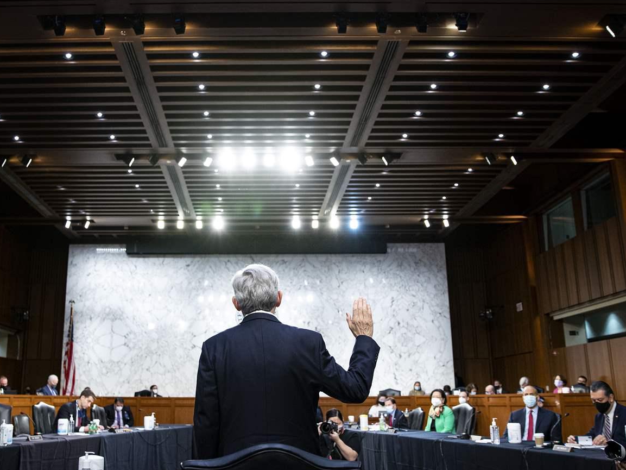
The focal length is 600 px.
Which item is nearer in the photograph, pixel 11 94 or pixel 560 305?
pixel 11 94

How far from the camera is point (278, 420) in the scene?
181 cm

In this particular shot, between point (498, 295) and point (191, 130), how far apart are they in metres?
10.2

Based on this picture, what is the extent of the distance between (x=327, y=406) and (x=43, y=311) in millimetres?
8116

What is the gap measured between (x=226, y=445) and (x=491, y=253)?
633 inches

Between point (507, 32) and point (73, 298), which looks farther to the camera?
point (73, 298)

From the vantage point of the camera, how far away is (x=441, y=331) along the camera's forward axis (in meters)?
16.3

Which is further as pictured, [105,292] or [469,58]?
[105,292]

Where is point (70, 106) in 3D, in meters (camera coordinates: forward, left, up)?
(8.76, 3.62, 1.91)

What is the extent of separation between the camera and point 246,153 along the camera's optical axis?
34.7ft

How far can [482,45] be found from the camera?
25.3ft

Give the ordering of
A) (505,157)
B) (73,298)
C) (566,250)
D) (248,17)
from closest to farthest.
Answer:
(248,17)
(505,157)
(566,250)
(73,298)

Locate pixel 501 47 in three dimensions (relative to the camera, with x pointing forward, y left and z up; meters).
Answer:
(7.76, -2.32, 2.32)

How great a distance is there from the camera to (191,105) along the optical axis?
29.2 feet

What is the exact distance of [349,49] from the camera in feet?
25.0

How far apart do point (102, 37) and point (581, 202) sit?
10.2m

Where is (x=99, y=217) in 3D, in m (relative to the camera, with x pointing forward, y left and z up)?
(14.26, 5.18, 0.44)

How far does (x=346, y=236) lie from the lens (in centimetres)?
1653

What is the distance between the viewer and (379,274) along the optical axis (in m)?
16.6

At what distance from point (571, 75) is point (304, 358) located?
7850 mm

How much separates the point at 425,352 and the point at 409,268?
90.2 inches

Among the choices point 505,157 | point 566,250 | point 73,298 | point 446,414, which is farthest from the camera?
point 73,298

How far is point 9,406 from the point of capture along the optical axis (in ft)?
21.9
